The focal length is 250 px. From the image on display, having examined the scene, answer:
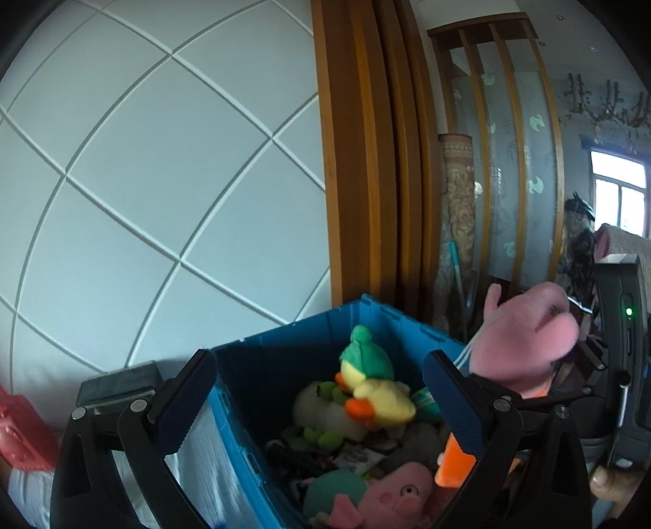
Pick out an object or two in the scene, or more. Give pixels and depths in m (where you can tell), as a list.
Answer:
- large pink pig plush (525,342)
- small pink pig plush (397,495)
- white panelled wall (163,183): 0.507 m
- yellow duck plush (376,393): 0.369 m
- blue bin (285,350): 0.532 m
- dark box (118,385): 0.461 m

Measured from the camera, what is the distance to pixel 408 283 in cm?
88.5

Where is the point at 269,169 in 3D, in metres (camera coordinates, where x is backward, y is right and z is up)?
(-0.655, -0.146, 0.305)

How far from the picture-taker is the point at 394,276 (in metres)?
0.825

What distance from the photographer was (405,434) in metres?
0.368

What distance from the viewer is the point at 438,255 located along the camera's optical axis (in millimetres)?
983

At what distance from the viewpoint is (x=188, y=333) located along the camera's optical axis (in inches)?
25.08

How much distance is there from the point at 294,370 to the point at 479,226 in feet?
4.042

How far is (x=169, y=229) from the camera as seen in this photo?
54.9 centimetres

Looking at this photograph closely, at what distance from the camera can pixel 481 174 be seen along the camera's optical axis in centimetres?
107.1

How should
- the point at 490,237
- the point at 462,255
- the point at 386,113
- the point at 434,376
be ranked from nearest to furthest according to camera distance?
the point at 434,376 → the point at 386,113 → the point at 462,255 → the point at 490,237

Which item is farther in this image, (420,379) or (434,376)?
(420,379)

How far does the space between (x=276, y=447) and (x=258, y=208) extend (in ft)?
1.978

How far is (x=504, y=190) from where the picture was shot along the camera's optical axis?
1017 mm

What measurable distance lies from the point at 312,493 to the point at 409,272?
0.774 m

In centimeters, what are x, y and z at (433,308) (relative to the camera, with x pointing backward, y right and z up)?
(-105.2, 51.3, -13.7)

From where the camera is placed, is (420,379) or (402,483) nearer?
(402,483)

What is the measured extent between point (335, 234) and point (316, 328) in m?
0.288
